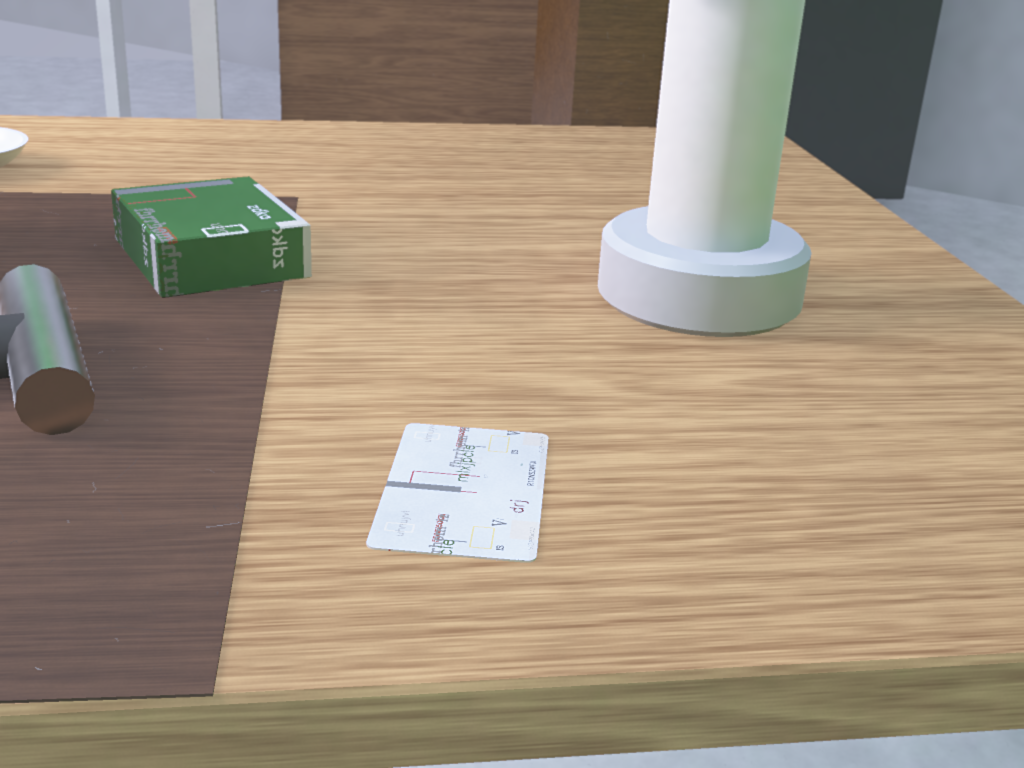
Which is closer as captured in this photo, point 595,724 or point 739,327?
point 595,724

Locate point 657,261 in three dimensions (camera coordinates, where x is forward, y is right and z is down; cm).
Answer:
(53.5, 6.6, -5.6)

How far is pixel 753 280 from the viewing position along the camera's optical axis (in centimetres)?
52.9

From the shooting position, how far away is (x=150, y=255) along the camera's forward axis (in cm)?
55.2

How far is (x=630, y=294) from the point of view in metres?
0.549

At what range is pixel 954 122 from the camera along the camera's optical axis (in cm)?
349.7

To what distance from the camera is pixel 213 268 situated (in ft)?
1.819

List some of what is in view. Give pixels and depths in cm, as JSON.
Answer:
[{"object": "box", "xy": [210, 235], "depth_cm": 54.8}, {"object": "hammer", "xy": [42, 352], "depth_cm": 42.6}]

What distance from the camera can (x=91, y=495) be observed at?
1.279ft

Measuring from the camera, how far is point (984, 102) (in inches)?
135.29

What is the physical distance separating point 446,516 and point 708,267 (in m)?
0.201

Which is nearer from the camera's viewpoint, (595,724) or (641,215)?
(595,724)

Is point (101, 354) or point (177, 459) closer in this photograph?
point (177, 459)

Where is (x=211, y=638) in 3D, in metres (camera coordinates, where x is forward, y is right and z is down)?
(0.326, -0.083, 0.070)

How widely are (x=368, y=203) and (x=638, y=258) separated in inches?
8.75

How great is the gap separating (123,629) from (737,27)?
346 millimetres

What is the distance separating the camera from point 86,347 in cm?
49.5

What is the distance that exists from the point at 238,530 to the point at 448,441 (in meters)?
0.092
